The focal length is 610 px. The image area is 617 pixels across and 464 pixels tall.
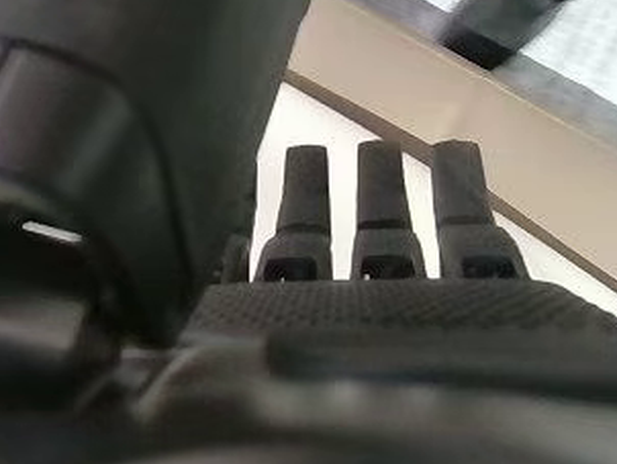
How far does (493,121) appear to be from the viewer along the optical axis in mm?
458

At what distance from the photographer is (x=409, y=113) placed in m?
0.442

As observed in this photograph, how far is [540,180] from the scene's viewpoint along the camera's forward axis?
43.2 cm

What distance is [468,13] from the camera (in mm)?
570

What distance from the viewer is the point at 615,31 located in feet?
1.791

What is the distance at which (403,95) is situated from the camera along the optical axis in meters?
0.452

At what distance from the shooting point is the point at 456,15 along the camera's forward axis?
1.894 ft

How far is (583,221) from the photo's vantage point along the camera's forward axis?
1.381ft
